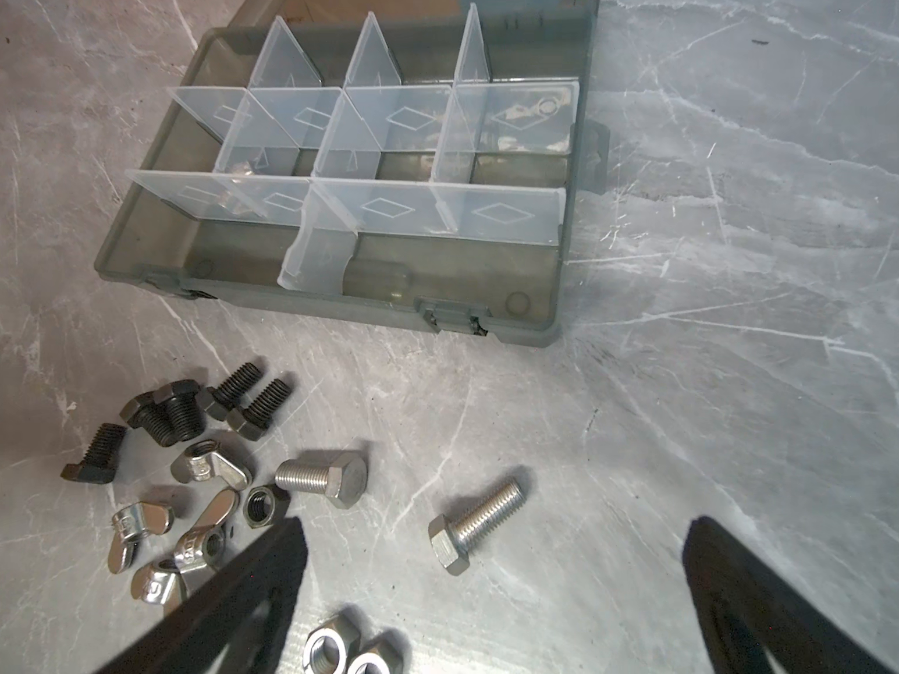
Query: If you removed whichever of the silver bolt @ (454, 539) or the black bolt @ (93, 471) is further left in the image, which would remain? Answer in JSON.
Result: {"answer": "the silver bolt"}
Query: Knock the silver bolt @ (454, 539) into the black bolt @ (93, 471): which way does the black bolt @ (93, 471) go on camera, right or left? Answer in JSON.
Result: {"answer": "left"}
